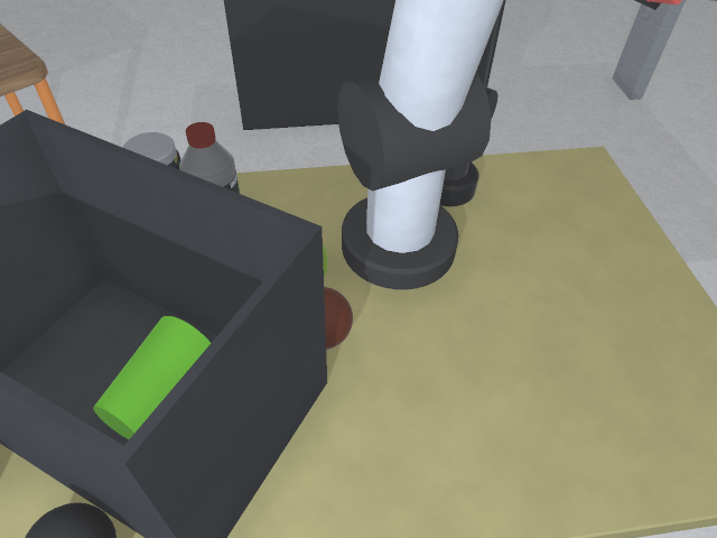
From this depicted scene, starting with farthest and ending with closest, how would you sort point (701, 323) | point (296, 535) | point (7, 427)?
point (701, 323) > point (296, 535) > point (7, 427)

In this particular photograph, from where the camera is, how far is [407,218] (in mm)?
609

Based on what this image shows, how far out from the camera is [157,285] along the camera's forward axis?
0.597 metres

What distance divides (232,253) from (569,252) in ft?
1.410

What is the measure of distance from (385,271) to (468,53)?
26.0 cm

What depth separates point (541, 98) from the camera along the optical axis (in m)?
2.046

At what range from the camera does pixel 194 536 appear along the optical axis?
41.2 centimetres

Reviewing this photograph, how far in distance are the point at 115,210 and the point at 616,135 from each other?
179.9 centimetres

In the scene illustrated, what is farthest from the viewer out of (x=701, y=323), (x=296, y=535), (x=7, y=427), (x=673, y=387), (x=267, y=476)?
(x=701, y=323)

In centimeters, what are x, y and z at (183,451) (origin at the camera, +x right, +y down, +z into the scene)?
(-10.6, 11.1, 34.6)

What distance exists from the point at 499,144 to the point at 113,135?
1250 mm

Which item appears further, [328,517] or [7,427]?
[328,517]

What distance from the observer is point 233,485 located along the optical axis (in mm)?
445

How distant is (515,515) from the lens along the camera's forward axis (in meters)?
0.494

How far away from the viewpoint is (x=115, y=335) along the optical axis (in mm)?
604

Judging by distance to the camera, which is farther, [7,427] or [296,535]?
[296,535]

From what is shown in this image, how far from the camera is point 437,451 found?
0.531 m

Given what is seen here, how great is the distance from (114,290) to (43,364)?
0.108m

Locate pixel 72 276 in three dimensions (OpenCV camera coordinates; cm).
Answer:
(-30.7, 0.8, 61.1)

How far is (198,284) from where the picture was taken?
55.0cm

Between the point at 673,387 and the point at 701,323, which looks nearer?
the point at 673,387

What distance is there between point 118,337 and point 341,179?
1.161 ft

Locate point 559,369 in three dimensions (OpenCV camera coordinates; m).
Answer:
(0.209, 0.104, 0.593)
